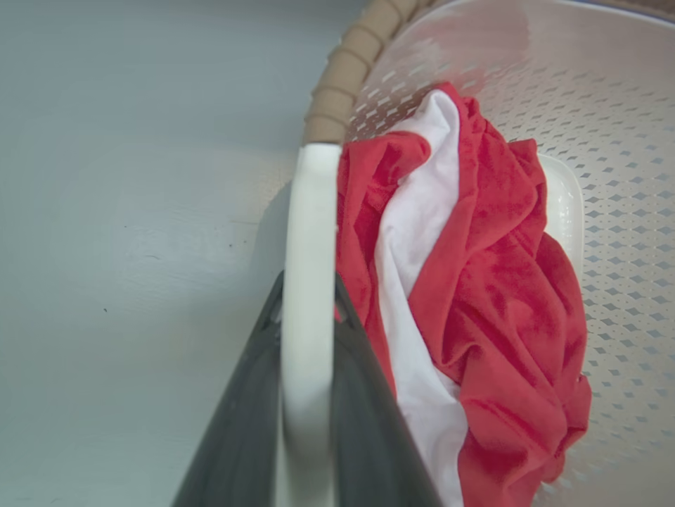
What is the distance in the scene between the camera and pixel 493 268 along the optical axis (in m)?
0.178

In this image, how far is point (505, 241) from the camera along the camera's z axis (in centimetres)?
18.1

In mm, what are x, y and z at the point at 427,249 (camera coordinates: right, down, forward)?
(41, -2, 161)

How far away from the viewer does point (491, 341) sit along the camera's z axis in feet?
0.508

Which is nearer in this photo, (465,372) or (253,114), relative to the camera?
(465,372)

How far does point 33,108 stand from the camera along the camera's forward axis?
0.204 metres

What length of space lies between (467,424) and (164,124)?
9.88 inches

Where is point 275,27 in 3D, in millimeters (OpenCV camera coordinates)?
(-44, -164, 249)

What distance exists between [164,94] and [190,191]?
7.1 centimetres

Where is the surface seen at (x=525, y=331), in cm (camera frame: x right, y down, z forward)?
(8.8, 3.6, 16.5)

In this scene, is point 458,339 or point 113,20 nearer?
point 458,339

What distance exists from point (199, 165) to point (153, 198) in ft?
0.122

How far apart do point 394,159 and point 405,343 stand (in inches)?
3.08

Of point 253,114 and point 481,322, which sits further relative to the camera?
point 253,114

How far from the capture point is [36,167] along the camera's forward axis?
20.0 cm

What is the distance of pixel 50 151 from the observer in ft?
0.668

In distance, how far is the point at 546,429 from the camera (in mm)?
146

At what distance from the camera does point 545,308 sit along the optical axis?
0.165 metres

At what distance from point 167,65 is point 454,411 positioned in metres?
0.272

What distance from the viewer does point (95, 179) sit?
20.9 cm
